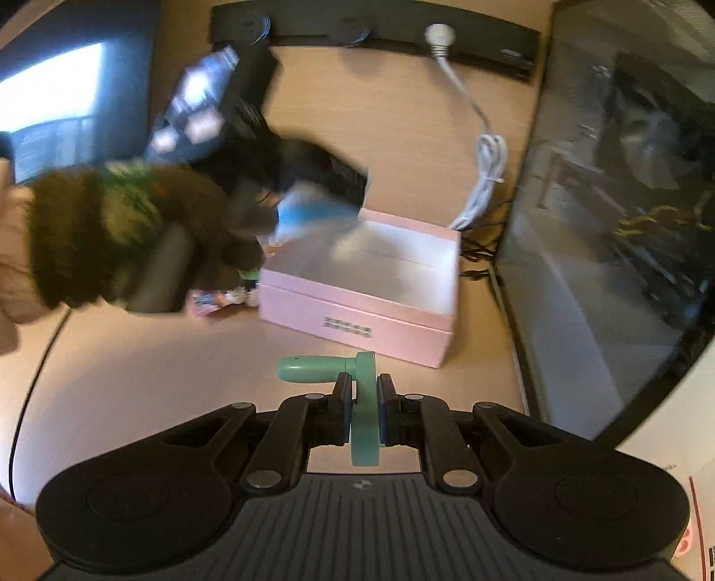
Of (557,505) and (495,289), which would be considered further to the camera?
(495,289)

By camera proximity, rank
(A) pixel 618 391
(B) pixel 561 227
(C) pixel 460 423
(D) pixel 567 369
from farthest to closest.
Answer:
1. (B) pixel 561 227
2. (D) pixel 567 369
3. (A) pixel 618 391
4. (C) pixel 460 423

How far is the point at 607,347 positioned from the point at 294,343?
269 mm

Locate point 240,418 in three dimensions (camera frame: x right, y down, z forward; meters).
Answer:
(-0.029, 0.030, 0.077)

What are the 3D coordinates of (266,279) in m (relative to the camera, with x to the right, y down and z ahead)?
(-0.088, -0.020, 0.319)

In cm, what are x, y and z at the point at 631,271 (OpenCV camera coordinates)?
(17.2, -1.9, 15.5)

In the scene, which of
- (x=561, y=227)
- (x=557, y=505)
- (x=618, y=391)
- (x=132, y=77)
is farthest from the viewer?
(x=132, y=77)

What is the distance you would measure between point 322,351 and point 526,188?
0.963 ft

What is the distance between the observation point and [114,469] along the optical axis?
0.05m

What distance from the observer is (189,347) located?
298 mm

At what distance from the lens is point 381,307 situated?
0.28 metres

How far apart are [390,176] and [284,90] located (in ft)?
0.68

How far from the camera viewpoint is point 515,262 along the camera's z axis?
1.175 feet

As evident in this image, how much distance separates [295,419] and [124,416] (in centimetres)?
24.5

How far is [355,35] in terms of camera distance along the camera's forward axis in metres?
0.33

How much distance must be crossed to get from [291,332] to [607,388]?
0.923ft

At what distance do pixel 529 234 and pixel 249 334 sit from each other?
0.31 m

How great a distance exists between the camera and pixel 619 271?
168mm

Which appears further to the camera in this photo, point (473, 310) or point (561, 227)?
point (473, 310)

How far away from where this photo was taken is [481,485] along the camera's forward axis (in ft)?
0.18

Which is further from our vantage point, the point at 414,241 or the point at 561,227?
the point at 414,241

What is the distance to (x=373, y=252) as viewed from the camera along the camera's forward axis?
455mm

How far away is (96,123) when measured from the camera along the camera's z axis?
0.35 meters
